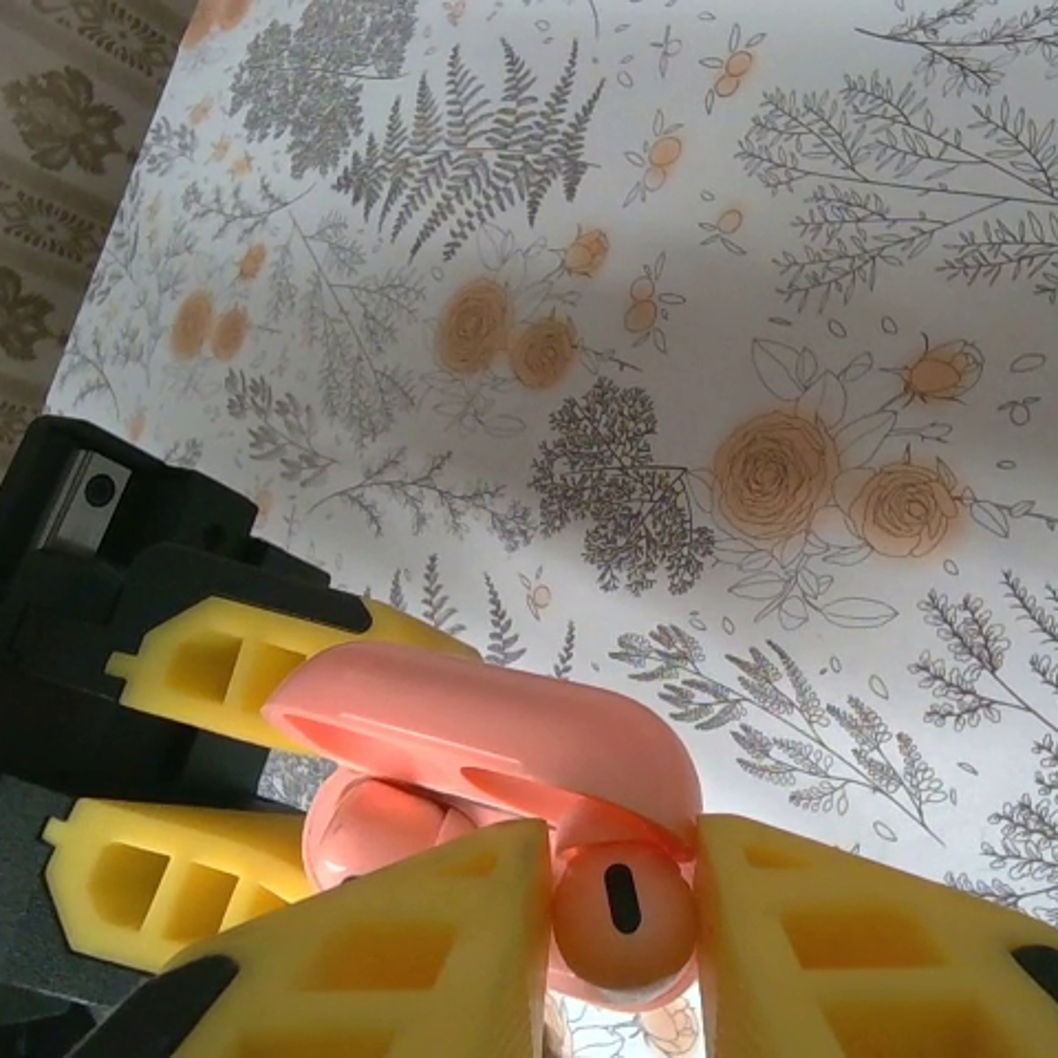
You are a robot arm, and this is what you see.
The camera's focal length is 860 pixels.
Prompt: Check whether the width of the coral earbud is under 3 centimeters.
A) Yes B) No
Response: A) Yes

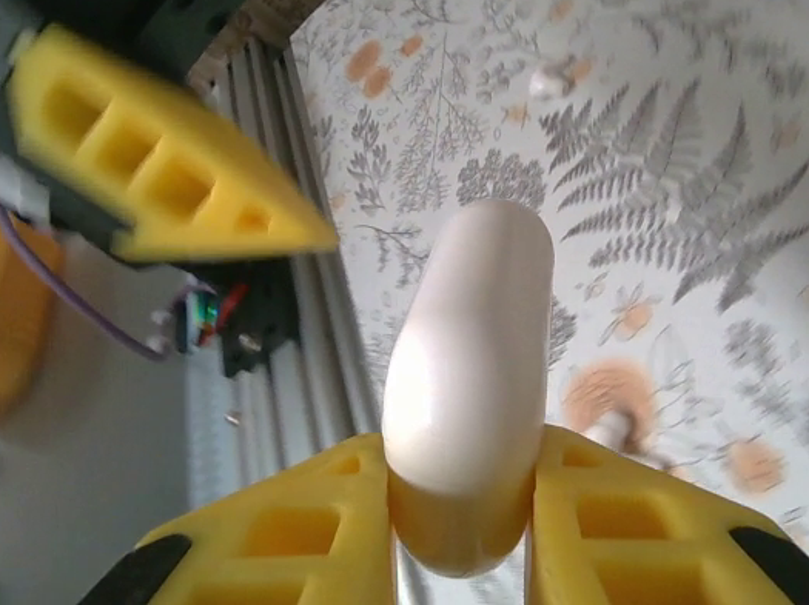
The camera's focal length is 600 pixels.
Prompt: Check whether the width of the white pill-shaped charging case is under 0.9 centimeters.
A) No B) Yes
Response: A) No

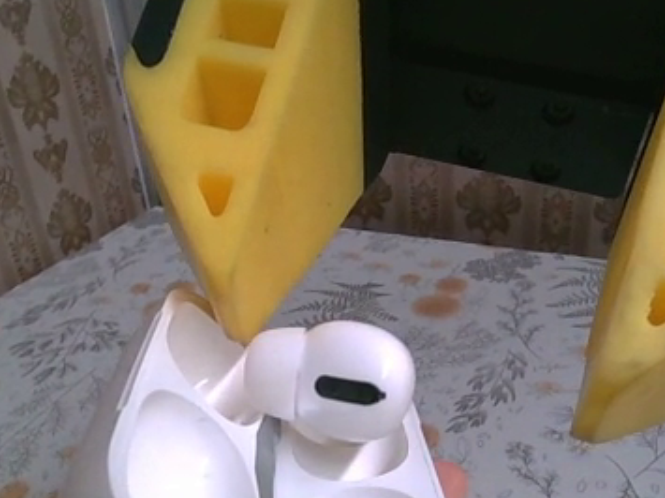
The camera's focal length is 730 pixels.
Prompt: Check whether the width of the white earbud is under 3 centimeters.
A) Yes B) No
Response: A) Yes

